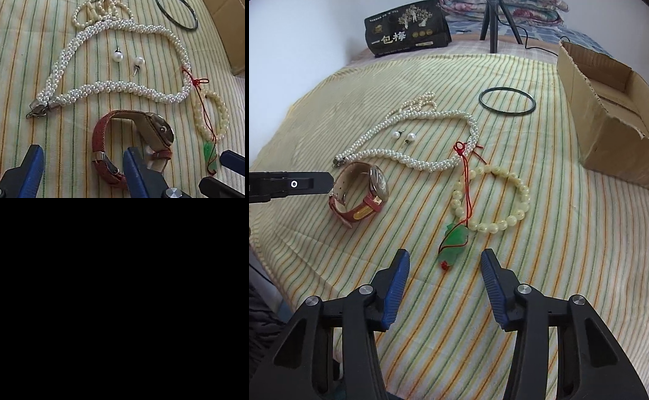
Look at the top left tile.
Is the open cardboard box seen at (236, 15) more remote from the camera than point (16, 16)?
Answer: Yes.
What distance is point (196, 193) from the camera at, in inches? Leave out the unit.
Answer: 7.0
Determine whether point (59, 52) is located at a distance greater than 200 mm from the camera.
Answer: No.
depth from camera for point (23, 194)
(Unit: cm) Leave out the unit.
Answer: 7.5
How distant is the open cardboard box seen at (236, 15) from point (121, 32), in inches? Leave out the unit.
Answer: 7.3
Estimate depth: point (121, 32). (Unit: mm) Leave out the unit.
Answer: 196
